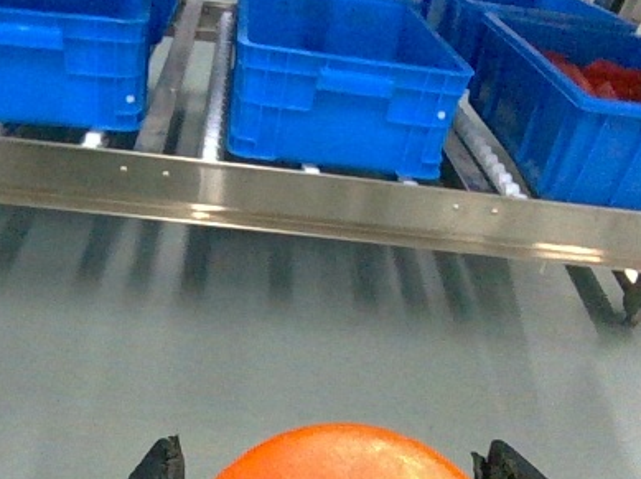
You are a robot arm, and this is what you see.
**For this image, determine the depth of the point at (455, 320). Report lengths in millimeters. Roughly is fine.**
Along the camera's viewing axis, the point at (455, 320) is 1287 mm out.

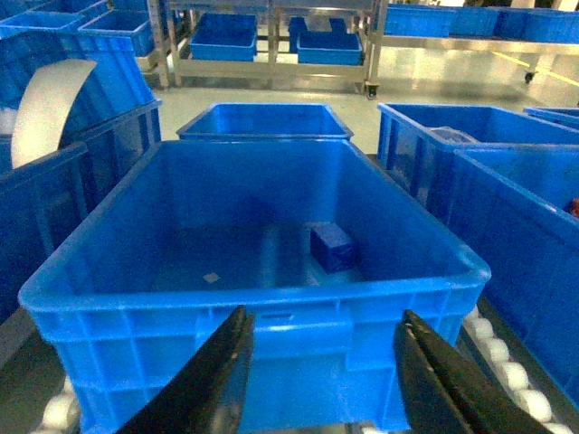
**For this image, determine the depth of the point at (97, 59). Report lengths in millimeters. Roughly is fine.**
Along the camera's viewing axis, the point at (97, 59) is 727 mm out.

